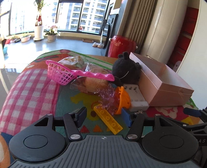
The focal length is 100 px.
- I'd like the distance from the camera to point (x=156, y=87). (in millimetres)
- ~188 millimetres
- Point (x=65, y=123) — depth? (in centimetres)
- ~7.5 centimetres
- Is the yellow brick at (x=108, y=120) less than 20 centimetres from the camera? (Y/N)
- Y
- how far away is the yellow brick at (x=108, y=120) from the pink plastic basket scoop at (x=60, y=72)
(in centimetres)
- ~12.8 centimetres
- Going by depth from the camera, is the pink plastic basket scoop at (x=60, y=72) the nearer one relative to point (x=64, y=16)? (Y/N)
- Y
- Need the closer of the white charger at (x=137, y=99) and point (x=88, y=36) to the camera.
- the white charger at (x=137, y=99)
